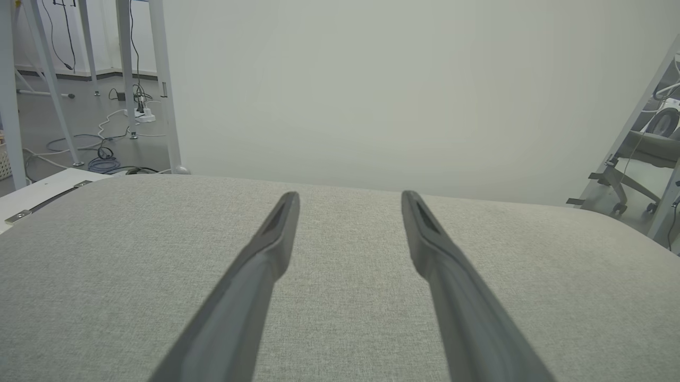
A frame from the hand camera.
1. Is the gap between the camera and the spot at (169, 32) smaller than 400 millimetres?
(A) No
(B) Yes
A
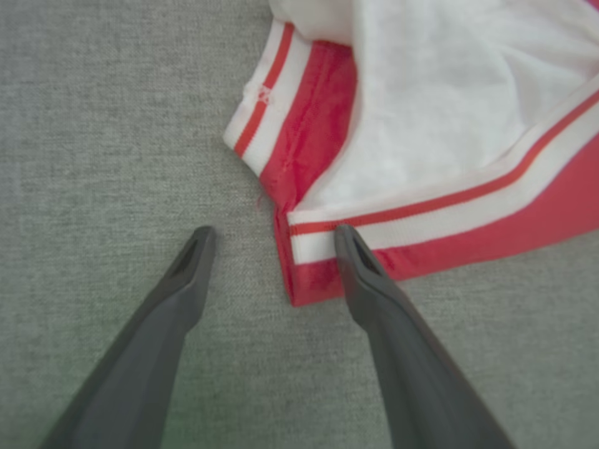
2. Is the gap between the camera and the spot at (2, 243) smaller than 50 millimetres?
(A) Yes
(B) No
B
